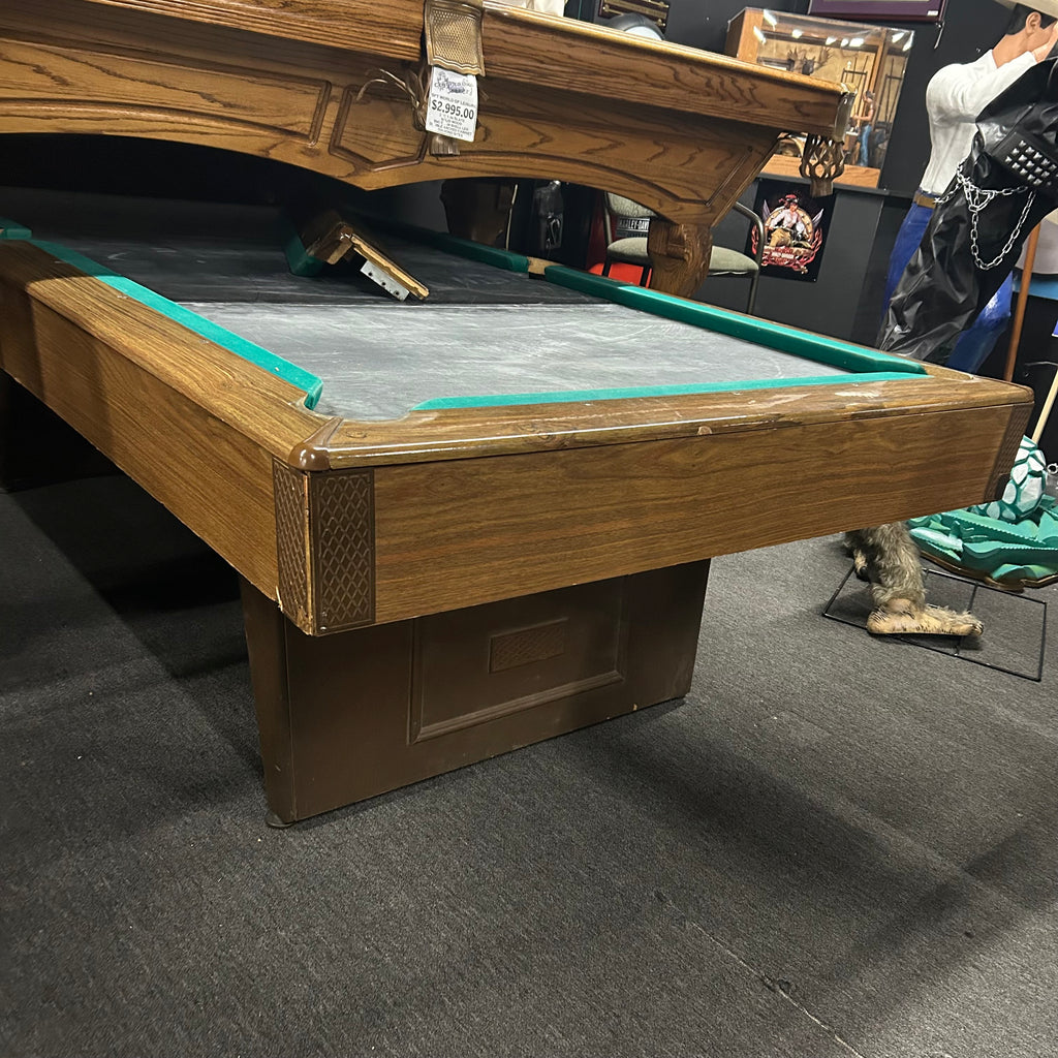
[INFO] the price tag measured width (feet): 0.4
[INFO] the table side panel located at (665, 500) → the metal chain located at (979, 205) length (feet): 9.0
[INFO] nearest to cam (the metal chain located at (979, 205)|the price tag): price tag
[INFO] depth of the table side panel located at (665, 500) (feet): 8.1
